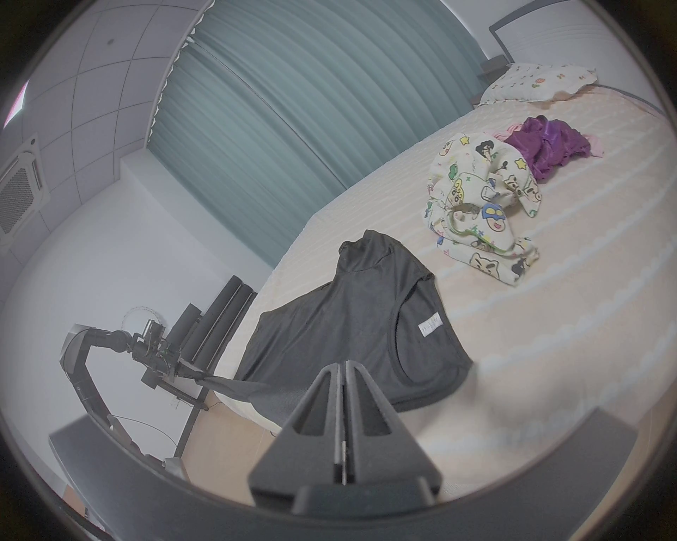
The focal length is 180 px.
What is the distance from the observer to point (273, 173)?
1.715m

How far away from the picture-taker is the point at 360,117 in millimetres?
1202

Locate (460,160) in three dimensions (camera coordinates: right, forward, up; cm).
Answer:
(25.7, 30.2, 23.1)

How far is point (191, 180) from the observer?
1.901 meters

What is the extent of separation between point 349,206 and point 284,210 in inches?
51.98

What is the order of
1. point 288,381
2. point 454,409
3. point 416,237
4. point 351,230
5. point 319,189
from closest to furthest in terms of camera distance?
1. point 454,409
2. point 288,381
3. point 416,237
4. point 351,230
5. point 319,189

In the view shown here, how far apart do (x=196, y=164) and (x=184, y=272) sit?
1.369 meters

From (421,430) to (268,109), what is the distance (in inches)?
82.00

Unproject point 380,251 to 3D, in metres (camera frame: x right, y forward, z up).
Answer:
(0.101, 0.423, 0.045)

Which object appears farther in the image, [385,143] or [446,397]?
[385,143]

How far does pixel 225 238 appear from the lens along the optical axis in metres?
2.306

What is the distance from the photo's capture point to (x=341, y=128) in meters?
1.292

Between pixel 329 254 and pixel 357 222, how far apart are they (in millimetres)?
172

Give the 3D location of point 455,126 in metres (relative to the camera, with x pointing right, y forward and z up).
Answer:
(0.668, 0.756, 0.818)

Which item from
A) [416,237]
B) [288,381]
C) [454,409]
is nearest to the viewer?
[454,409]

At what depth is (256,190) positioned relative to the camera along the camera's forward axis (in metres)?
1.906

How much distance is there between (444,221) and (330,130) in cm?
154.2

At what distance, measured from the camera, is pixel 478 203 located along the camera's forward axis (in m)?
0.220

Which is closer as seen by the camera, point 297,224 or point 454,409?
point 454,409

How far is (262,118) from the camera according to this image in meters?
1.307

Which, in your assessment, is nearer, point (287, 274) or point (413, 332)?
point (413, 332)

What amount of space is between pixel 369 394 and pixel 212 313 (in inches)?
92.48

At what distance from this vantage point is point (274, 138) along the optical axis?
4.734 ft
